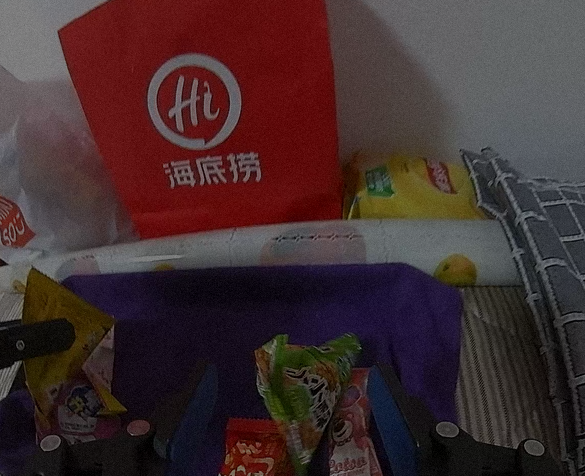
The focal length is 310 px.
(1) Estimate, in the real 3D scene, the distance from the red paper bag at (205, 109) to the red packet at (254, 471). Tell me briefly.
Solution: approx 25.0 cm
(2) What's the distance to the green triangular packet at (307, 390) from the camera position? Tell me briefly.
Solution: Around 14.3 cm.
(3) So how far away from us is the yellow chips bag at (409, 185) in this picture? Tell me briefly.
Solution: It's 29.3 cm away.
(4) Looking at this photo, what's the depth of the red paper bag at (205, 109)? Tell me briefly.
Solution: Maybe 23.1 cm.
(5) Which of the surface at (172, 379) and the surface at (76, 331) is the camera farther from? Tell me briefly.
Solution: The surface at (172, 379) is the farther one.
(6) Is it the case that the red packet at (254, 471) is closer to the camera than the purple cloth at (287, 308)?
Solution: yes
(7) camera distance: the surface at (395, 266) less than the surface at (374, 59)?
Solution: yes
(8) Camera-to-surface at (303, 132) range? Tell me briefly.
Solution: Depth: 23.5 cm.
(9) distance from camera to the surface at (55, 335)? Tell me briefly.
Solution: Estimated at 13.2 cm.
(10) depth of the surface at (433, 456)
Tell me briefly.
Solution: 5.8 cm or so.
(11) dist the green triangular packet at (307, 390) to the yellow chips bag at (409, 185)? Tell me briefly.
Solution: It's about 22.5 cm.
